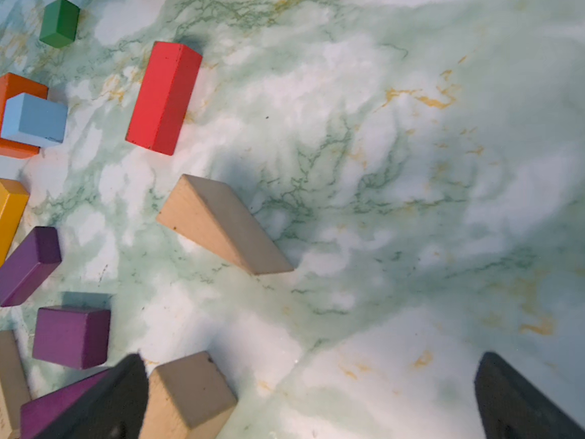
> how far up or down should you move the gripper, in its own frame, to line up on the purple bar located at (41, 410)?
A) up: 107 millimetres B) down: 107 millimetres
B)
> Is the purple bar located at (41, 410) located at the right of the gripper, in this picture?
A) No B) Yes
A)
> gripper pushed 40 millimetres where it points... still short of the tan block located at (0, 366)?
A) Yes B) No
A)
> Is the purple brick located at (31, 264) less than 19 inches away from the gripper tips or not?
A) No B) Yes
B)
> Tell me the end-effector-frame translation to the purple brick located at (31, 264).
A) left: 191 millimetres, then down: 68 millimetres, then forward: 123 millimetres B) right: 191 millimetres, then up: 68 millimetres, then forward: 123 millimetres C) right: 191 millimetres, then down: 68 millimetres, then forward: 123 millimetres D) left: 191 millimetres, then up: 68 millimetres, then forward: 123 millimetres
A)
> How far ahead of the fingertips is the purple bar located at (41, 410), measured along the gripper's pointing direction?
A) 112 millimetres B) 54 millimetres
B)
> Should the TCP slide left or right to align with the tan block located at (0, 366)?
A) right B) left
B)
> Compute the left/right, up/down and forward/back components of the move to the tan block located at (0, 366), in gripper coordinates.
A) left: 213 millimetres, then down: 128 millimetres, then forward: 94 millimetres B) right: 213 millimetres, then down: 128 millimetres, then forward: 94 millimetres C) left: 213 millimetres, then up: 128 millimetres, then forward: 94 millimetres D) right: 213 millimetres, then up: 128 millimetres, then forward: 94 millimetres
A)
